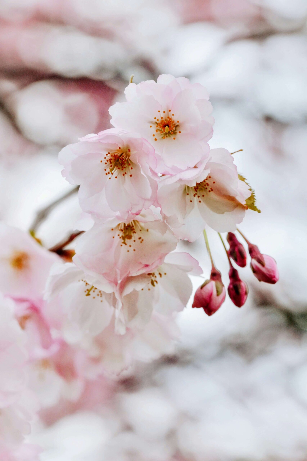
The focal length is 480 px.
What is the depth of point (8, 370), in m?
0.186
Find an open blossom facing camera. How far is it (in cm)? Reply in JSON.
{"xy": [124, 247], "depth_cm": 16.0}
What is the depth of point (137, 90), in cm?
14.7
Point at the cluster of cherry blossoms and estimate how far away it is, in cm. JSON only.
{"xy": [153, 210], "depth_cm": 15.7}
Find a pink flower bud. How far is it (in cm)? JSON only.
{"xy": [210, 293], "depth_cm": 17.1}
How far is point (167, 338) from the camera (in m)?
0.214
